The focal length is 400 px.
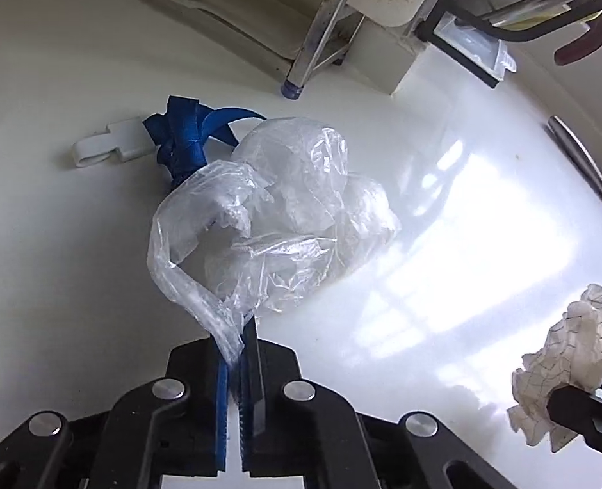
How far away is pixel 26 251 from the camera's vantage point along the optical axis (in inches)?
4.88

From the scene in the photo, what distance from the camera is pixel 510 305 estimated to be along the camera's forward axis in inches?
8.73

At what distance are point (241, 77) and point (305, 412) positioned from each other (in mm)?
205

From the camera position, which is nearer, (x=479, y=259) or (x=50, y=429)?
(x=50, y=429)

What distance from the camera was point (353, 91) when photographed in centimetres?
26.2

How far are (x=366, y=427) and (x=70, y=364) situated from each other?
100 mm

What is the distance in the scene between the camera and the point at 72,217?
0.14 m

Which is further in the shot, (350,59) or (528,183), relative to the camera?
(528,183)

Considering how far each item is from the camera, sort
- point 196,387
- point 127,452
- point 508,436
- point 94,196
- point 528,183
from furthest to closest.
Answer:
point 528,183
point 508,436
point 94,196
point 196,387
point 127,452

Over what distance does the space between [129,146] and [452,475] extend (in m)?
0.17

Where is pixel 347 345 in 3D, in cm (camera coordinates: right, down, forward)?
(2.1, 4.3, 16.3)

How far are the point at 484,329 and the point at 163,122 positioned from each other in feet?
0.66

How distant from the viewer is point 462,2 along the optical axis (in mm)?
237

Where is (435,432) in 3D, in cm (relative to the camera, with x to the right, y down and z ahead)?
(2.9, 3.8, 7.1)

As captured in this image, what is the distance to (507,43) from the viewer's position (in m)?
0.46

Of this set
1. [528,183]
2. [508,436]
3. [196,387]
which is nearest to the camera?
[196,387]

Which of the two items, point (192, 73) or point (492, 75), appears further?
point (492, 75)

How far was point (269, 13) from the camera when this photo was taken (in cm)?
23.0

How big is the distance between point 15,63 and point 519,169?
0.40m

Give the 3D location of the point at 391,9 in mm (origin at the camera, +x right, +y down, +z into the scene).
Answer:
(52, -119, 174)

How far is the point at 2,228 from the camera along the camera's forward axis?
0.12 metres

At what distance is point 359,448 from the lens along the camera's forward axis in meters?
0.06

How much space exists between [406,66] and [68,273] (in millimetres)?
254
